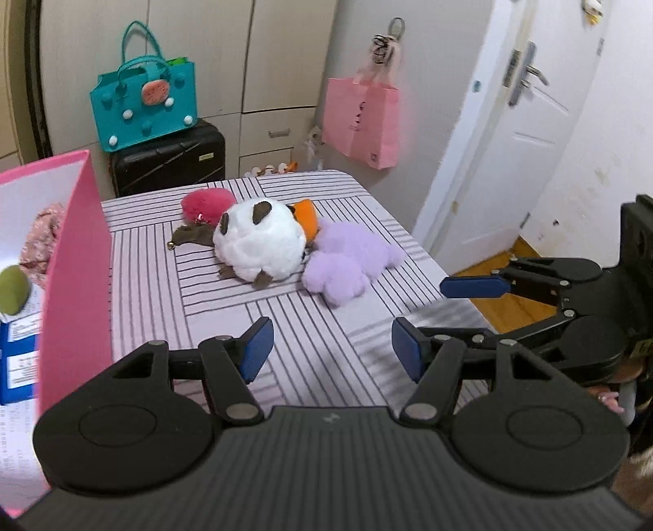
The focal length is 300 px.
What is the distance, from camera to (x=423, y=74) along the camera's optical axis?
743mm

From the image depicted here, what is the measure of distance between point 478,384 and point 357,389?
0.399 feet

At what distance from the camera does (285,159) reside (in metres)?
1.291

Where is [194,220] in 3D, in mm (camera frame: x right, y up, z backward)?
(-143, 34, -302)

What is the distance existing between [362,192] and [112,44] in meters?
0.850

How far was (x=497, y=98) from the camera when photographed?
2.304 ft

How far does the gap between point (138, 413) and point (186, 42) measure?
1.030 meters

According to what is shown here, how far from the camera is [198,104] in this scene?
2.901ft

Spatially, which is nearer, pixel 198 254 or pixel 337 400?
pixel 337 400

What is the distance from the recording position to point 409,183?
922mm

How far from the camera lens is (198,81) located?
825 mm

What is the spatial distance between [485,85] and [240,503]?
90.8 cm

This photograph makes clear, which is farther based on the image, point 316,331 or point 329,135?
point 329,135

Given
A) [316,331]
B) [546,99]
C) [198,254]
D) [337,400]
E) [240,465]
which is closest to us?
[240,465]

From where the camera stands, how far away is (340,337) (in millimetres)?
255

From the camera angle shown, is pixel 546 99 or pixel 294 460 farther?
pixel 546 99

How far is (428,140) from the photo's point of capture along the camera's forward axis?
0.809 meters

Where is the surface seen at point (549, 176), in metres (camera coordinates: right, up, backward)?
(1.143, 0.391, -1.238)

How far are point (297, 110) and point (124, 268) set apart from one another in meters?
1.083

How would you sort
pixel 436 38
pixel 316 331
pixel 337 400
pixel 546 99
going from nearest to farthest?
pixel 337 400 < pixel 316 331 < pixel 436 38 < pixel 546 99

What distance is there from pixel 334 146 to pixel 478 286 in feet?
3.050

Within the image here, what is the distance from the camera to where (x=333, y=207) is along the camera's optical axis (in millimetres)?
399

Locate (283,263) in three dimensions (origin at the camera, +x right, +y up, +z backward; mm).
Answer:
(-39, -9, -260)
